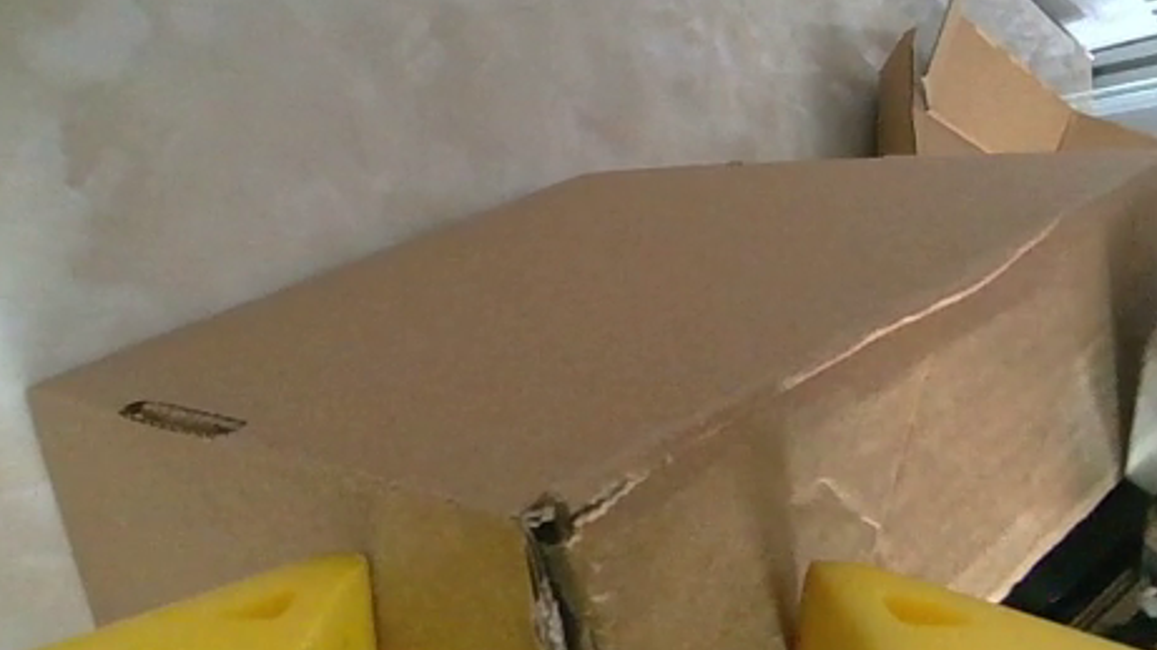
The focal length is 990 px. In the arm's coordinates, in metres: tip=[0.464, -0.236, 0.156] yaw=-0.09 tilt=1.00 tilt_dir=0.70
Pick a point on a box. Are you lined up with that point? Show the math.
Box: at (591, 415)
Where the gripper would land, going straight down: (591, 609)
Offset right in the image ≈ -0.002 m
Offset up in the image ≈ 0.019 m
Image right, in the arm's axes = (cos(yaw), sin(yaw)) = (cos(-0.09), sin(-0.09)) = (0.996, -0.090)
Image up, in the arm's axes = (-sin(yaw), cos(yaw)) = (0.090, 0.996)
Move = offset right · image right + offset up · image up = -0.002 · (0.996, -0.090) + 0.019 · (0.090, 0.996) = (0.000, 0.019) m
New position = tip + move = (0.464, -0.236) + (0.000, 0.019) = (0.464, -0.217) m
Length of the move = √(0.000² + 0.019²) = 0.019 m
Lined up (within 0.02 m)? 0.019 < 0.02, so yes
